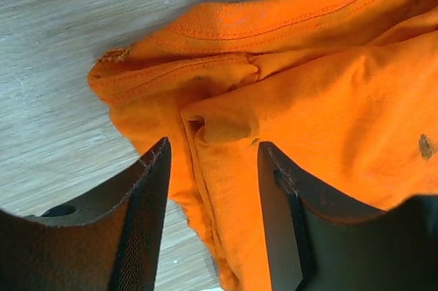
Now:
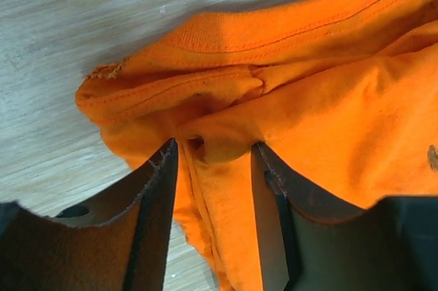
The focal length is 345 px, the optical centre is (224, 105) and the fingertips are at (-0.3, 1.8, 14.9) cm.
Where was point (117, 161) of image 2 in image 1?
[124, 143]
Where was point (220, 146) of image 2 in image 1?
[219, 127]
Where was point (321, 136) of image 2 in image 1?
[313, 120]
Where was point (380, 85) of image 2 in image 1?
[367, 71]
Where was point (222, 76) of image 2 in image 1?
[220, 61]
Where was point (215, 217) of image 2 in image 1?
[214, 197]
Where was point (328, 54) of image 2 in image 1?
[319, 44]
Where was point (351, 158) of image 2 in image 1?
[343, 143]
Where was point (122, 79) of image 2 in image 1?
[129, 62]
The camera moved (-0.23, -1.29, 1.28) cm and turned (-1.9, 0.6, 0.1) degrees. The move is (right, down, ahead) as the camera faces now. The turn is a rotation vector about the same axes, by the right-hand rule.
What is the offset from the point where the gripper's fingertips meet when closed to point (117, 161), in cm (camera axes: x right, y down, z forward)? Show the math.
Same point in image 1: (124, 143)
Lens distortion: small
Without the rotation = (124, 143) rotated by (1.9, -0.6, -0.1) degrees = (120, 132)
Parallax in y = 132 - 161 = -29 px
Pixels from centre = 132 - 105 = 27 px
Depth = (focal length * move down - pixels from centre * move ahead) / parallax = (345 * (-1.29) - 27 * 1.28) / (-29) = (-445.05 - 34.56) / (-29) = -479.61 / (-29) = 16.5 cm
Right of the camera = (x - centre x) * depth / focal length = (117 - 224) * 16.5 / 345 = -5.1 cm
Down from the camera = (y - centre y) * depth / focal length = (161 - 105) * 16.5 / 345 = 2.7 cm
Offset = (right, down, depth) - fingertips = (-5.1, 2.7, 16.5) - (-0.3, 1.8, 14.9) = (-4.8, 0.9, 1.6) cm
Between the fingers? no
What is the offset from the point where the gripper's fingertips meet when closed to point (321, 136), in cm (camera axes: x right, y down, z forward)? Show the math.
Same point in image 1: (313, 120)
Lens distortion: small
Without the rotation = (313, 120) rotated by (1.9, -0.6, -0.1) degrees = (309, 108)
Parallax in y = 108 - 136 = -28 px
Pixels from centre = 108 - 105 = 3 px
Depth = (focal length * move down - pixels from centre * move ahead) / parallax = (345 * (-1.29) - 3 * 1.28) / (-28) = (-445.05 - 3.84) / (-28) = -448.89 / (-28) = 16.0 cm
Right of the camera = (x - centre x) * depth / focal length = (321 - 224) * 16.0 / 345 = 4.5 cm
Down from the camera = (y - centre y) * depth / focal length = (136 - 105) * 16.0 / 345 = 1.4 cm
Offset = (right, down, depth) - fingertips = (4.5, 1.4, 16.0) - (-0.3, 1.8, 14.9) = (4.8, -0.4, 1.1) cm
Between the fingers? maybe
